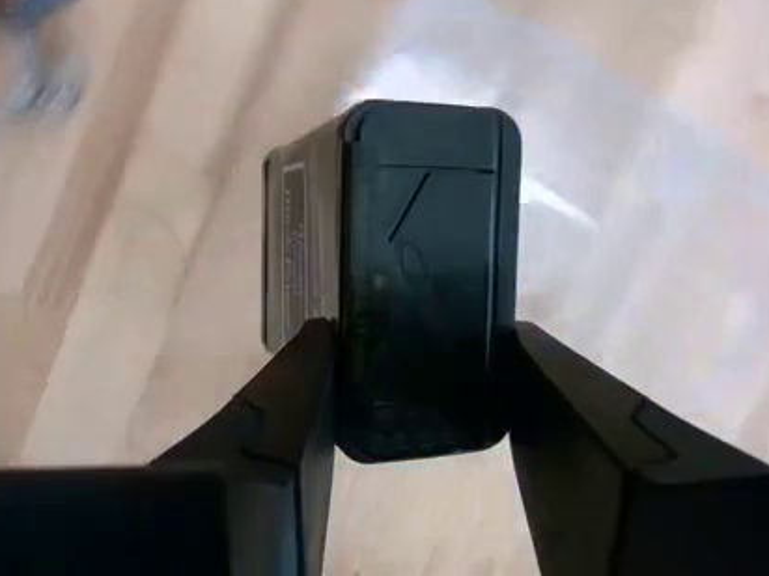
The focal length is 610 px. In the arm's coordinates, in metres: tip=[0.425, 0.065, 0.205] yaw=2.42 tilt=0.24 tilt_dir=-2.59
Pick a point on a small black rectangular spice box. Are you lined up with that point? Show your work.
Small black rectangular spice box: pixel (409, 286)
Spot straight below the gripper: (426, 342)
Error right in the image ≈ -0.004 m
Error up in the image ≈ 0.012 m
Image right, in the arm's axes = (cos(yaw), sin(yaw)) = (cos(2.42), sin(2.42)) = (-0.751, 0.661)
Image up, in the arm's axes = (-sin(yaw), cos(yaw)) = (-0.661, -0.751)
Move = error right × image right + error up × image up = -0.004 × (-0.751, 0.661) + 0.012 × (-0.661, -0.751) = (-0.005, -0.012) m
Target = tip + move = (0.425, 0.065) + (-0.005, -0.012) = (0.420, 0.053) m
Distance to move = √((-0.005)² + (-0.012)²) = 0.013 m
Lined up (within 0.02 m)? 0.013 < 0.02, so yes
